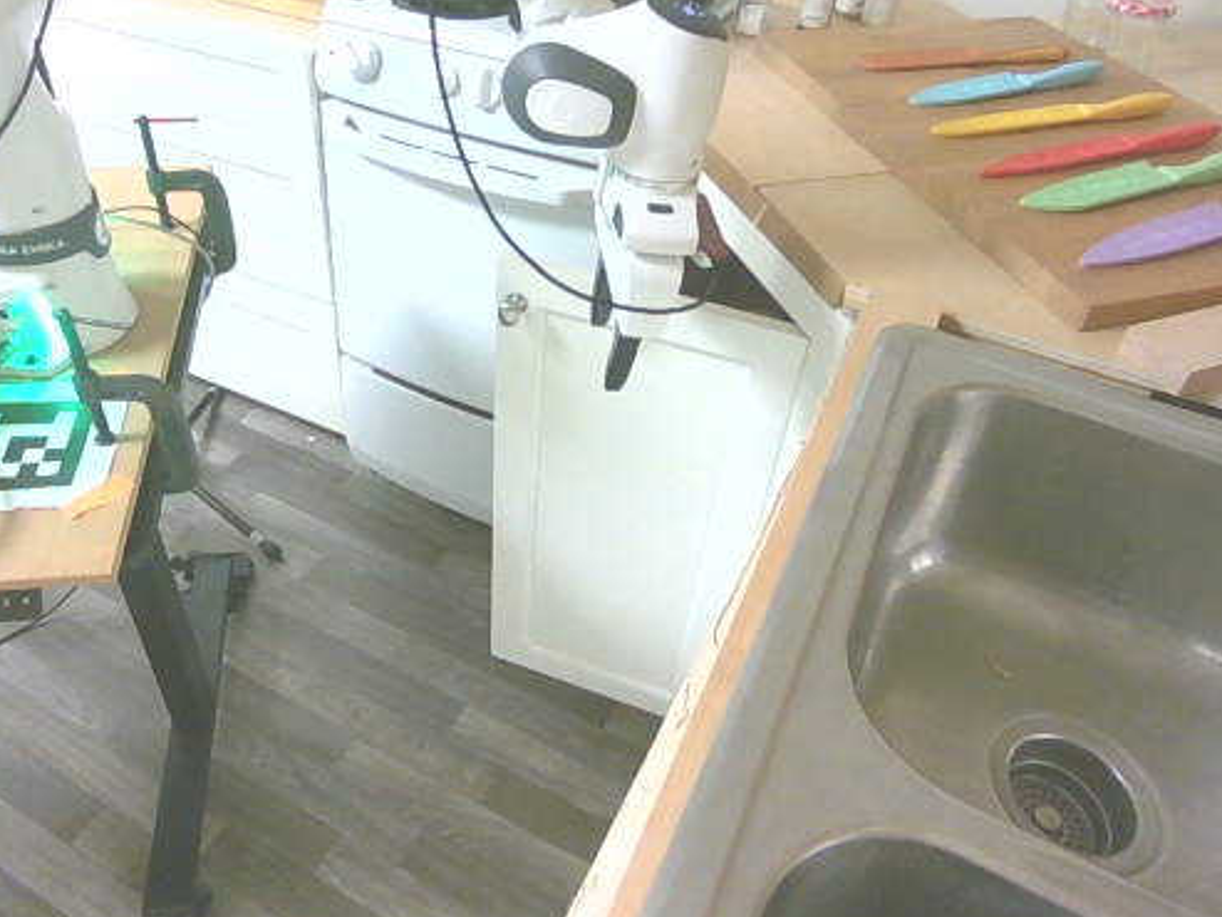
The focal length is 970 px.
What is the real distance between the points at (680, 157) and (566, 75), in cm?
12.0
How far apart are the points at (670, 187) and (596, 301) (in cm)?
19.9
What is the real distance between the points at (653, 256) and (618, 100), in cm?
13.0
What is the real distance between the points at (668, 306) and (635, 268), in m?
0.045
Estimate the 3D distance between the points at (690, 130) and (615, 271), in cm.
14.9
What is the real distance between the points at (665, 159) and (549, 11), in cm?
15.9
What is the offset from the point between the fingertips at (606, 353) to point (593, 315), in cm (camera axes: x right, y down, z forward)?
-1.1, -3.8, 2.1
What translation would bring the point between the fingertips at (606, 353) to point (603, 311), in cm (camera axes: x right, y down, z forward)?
-0.1, -4.3, 1.8
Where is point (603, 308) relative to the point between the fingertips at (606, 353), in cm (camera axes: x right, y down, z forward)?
-0.1, -4.5, 1.6
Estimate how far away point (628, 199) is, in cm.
80.7
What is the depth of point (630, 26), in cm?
74.8
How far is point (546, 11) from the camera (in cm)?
81.3
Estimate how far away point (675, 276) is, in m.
0.806
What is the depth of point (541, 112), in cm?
77.2
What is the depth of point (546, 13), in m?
0.807
